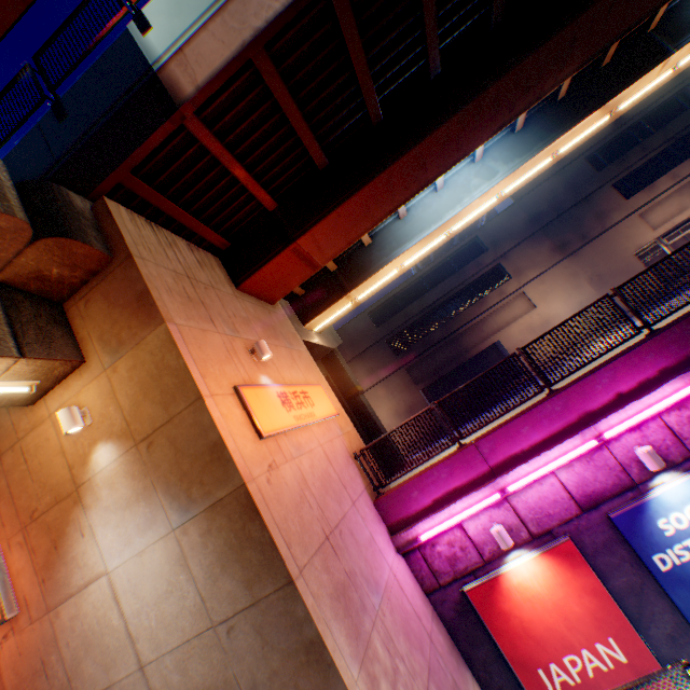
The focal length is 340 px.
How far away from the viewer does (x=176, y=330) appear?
598cm

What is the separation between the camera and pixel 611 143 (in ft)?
89.8

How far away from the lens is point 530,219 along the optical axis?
27.8m

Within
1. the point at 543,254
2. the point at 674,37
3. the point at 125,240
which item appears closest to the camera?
the point at 125,240

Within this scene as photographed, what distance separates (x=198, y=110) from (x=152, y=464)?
22.3 feet

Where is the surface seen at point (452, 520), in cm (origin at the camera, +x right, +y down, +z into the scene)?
(246, 401, 790)

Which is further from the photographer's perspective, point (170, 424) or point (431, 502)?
point (431, 502)

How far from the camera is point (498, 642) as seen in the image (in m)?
7.56

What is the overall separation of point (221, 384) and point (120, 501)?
8.22ft

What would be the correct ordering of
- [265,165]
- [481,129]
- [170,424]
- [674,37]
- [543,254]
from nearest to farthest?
[170,424], [265,165], [481,129], [674,37], [543,254]

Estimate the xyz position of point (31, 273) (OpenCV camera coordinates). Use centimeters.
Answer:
(-536, -123, 591)

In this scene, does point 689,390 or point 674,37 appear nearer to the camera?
point 689,390

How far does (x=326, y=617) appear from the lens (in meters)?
4.89

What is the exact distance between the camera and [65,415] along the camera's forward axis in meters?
5.75

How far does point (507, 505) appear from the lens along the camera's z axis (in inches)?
310

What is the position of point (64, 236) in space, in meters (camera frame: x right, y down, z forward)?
(-4.65, -1.79, 5.71)

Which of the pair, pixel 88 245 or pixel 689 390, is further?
pixel 689 390

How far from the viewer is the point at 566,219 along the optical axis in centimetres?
2702

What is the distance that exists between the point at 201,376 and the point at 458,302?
2717 centimetres

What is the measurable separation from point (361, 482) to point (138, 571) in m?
5.09

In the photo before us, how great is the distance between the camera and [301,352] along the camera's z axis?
11.3m

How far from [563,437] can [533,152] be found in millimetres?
10921

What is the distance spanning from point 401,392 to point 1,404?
2577 cm
